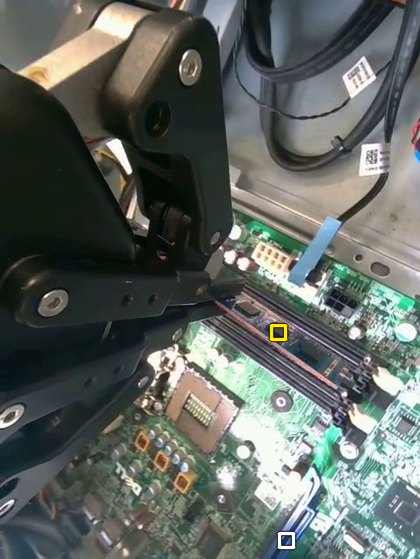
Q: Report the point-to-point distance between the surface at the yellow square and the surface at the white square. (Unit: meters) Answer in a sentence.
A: Between the surface at the yellow square and the surface at the white square, the distance is 0.106 m.
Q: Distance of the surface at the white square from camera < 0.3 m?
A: Yep.
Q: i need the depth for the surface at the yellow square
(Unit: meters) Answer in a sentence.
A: Judging by eye, the surface at the yellow square is 0.181 m from the camera.
